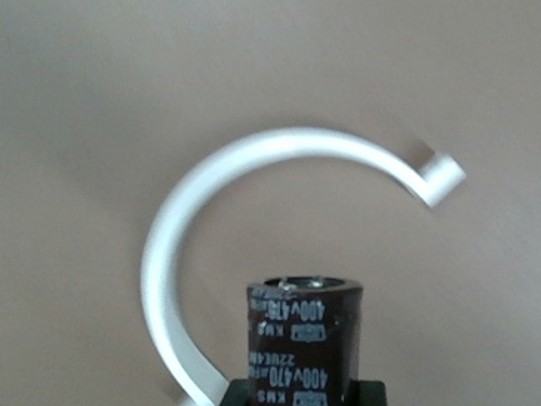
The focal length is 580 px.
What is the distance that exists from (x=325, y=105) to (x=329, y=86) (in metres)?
0.010

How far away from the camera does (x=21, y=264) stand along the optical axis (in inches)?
12.77

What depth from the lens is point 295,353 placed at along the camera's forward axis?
0.134m

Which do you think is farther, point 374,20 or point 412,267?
point 412,267

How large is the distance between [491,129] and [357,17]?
0.303 feet

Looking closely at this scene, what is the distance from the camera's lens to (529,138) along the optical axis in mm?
297

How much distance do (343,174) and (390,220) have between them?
0.119ft

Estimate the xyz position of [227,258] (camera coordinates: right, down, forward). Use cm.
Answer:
(-2.3, 3.0, 31.8)

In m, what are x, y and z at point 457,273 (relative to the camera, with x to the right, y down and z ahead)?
(0.105, 0.040, 0.312)

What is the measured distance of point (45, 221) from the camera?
320 millimetres

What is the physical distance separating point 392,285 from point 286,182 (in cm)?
8.2

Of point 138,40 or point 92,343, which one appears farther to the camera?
point 92,343

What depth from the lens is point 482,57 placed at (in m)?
0.292

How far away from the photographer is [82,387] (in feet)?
1.099

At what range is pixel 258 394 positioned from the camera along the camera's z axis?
0.139m

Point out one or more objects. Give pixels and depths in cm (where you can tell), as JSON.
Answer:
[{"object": "white ring", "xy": [246, 227]}, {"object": "dark brown electrolytic capacitor", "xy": [303, 402], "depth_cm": 13.4}]

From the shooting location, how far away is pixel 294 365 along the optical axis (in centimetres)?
13.4
